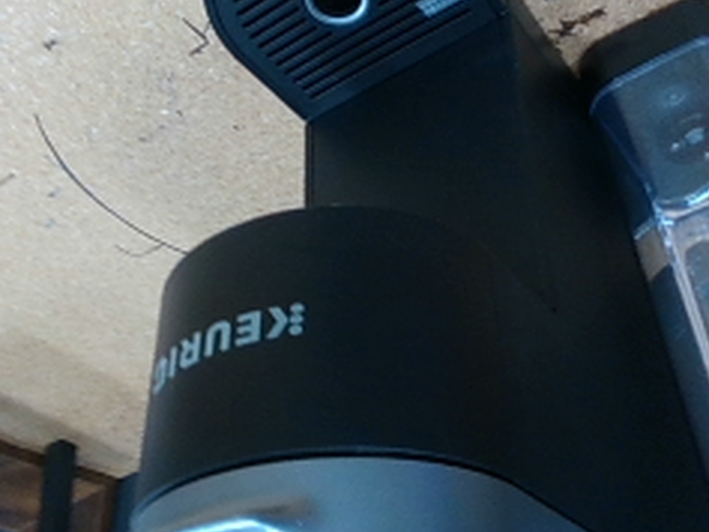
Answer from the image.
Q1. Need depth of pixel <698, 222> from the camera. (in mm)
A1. about 329 mm

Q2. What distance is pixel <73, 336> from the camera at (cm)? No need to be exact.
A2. about 69 cm

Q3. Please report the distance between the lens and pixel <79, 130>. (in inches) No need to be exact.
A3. about 20 in

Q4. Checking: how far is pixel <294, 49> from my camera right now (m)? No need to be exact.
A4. about 0.43 m

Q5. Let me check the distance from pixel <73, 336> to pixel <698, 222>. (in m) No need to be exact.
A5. about 0.50 m

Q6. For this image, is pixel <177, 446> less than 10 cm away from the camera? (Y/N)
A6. N

